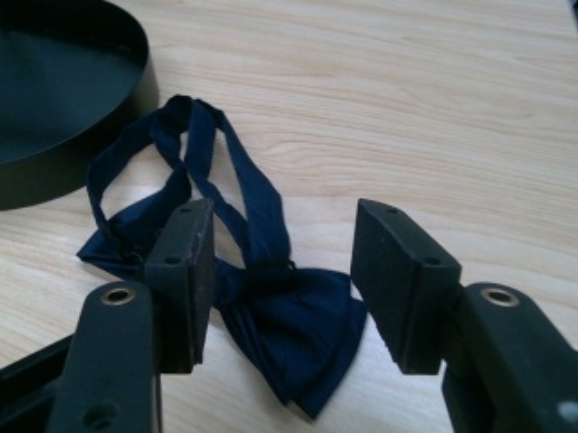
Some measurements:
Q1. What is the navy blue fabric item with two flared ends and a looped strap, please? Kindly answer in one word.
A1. Bowtie

Q2. How far into the scene is the spot at (139, 235), counting from the camera, in cm? Round it.
A2. 16 cm

Q3. Are the camera and the spot at (421, 89) separated by more than 20 cm?
A3. yes

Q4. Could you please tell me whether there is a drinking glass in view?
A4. No, there is no drinking glass in view.

Q5. Give me the depth of the black oval tray at (6, 177). In cm, please. Round it.
A5. 16 cm

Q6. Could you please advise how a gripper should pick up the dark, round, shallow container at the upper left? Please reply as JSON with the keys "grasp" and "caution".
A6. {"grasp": "pinch the raised rim with one finger inside and one outside", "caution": "keep it level while lifting"}

